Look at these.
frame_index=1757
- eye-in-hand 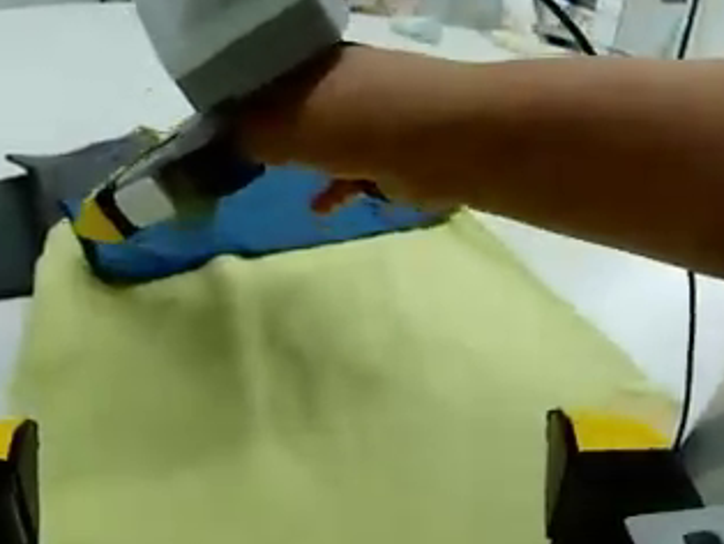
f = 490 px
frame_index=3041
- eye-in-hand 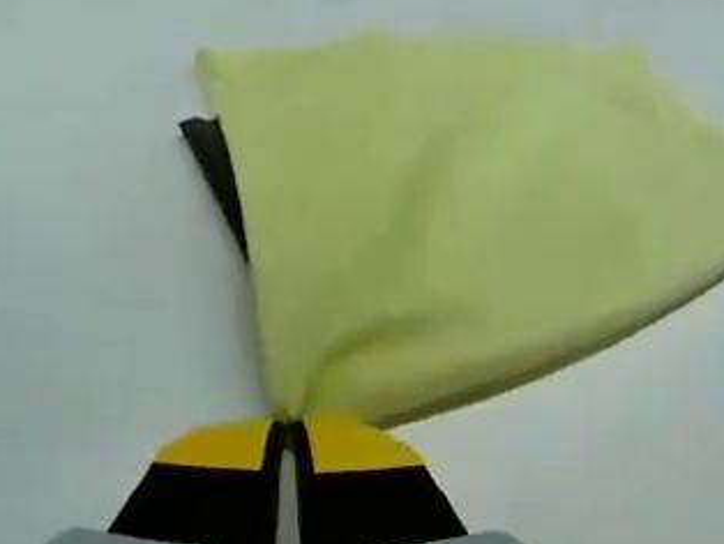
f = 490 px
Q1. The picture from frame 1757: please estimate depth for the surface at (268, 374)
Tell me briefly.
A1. That's 0.242 meters.

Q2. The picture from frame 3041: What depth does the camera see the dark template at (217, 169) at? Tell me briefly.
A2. Approximately 0.188 meters.

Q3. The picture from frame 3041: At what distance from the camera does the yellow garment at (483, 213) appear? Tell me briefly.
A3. Approximately 0.189 meters.

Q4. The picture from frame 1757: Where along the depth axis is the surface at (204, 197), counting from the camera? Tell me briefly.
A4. I'd estimate 0.191 meters.

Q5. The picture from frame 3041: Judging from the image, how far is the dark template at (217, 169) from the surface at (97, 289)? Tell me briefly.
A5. That's roughly 0.069 meters.

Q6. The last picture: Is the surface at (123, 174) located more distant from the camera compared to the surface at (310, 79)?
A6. nope

